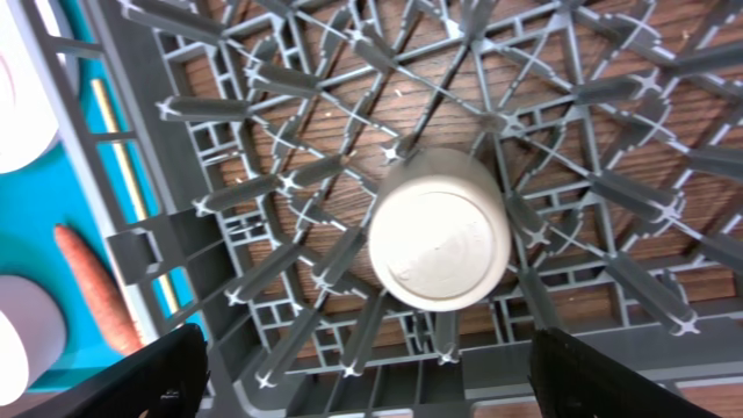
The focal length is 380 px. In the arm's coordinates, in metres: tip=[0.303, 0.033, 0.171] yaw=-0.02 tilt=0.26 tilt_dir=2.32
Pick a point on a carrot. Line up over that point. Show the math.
Carrot: pixel (101, 295)
Where the gripper would land: (395, 260)
Offset right in the image ≈ -0.263 m
Offset up in the image ≈ -0.093 m
Image right, in the arm's axes = (cos(yaw), sin(yaw)) = (cos(-0.02), sin(-0.02)) = (1.000, -0.020)
Image up, in the arm's axes = (-sin(yaw), cos(yaw)) = (0.020, 1.000)
Move = offset right × image right + offset up × image up = -0.263 × (1.000, -0.020) + (-0.093) × (0.020, 1.000) = (-0.265, -0.088) m
Target = tip + move = (0.303, 0.033) + (-0.265, -0.088) = (0.038, -0.055) m
Length of the move = √((-0.265)² + (-0.088)²) = 0.279 m
Lined up already (within 0.02 m)? 0.279 ≥ 0.02, so no
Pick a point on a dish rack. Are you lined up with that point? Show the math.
Dish rack: pixel (439, 373)
Where the gripper would land: (395, 260)
Offset right in the image ≈ 0.022 m
Offset up in the image ≈ -0.116 m
Image right, in the arm's axes = (cos(yaw), sin(yaw)) = (cos(-0.02), sin(-0.02)) = (1.000, -0.020)
Image up, in the arm's axes = (-sin(yaw), cos(yaw)) = (0.020, 1.000)
Move = offset right × image right + offset up × image up = 0.022 × (1.000, -0.020) + (-0.116) × (0.020, 1.000) = (0.020, -0.116) m
Target = tip + move = (0.303, 0.033) + (0.020, -0.116) = (0.323, -0.083) m
Length of the move = √(0.020² + (-0.116)²) = 0.118 m
Lined up (within 0.02 m)? 0.118 ≥ 0.02, so no
